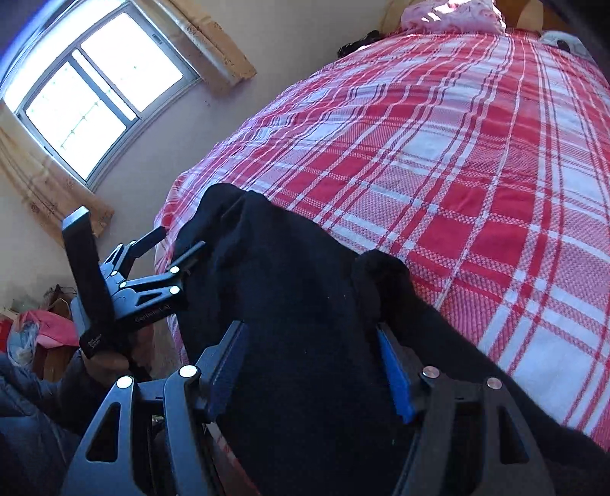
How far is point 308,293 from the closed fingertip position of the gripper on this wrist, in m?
0.025

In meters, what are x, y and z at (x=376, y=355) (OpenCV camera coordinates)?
(0.035, 0.047, 0.109)

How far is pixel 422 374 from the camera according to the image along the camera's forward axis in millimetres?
75

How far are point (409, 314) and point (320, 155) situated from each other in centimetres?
19.6

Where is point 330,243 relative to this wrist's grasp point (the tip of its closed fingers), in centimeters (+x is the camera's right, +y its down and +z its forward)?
(1.4, -4.9, 3.2)

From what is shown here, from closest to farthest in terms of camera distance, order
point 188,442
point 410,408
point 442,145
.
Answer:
1. point 188,442
2. point 410,408
3. point 442,145

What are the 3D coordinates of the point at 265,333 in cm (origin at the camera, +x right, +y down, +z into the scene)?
(-2.8, 4.7, 14.7)

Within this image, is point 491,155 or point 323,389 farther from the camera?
point 491,155

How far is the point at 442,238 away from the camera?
0.126 m

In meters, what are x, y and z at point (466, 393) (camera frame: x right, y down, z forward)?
(0.059, 0.049, 0.062)

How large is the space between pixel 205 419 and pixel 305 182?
21.2 cm

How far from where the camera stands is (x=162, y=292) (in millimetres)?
157

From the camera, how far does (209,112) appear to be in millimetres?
1130

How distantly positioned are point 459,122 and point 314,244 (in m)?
0.197

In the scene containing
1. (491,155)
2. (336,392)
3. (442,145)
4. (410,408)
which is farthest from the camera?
(442,145)

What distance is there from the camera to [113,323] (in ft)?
0.415

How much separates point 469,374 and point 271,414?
11.1cm

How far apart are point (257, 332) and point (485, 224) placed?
164mm

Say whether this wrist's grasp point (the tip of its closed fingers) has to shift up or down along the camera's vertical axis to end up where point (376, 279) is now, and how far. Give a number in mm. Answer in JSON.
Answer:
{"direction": "up", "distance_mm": 27}

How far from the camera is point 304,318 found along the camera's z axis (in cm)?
14.0

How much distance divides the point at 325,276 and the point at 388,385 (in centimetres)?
7.7

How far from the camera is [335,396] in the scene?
108 millimetres

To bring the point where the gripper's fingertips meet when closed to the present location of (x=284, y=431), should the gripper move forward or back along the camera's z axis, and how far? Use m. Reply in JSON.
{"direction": "back", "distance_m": 0.021}

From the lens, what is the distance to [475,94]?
0.176m

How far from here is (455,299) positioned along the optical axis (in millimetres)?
104

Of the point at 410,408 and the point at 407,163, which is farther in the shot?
the point at 407,163

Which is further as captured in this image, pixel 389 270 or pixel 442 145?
pixel 442 145
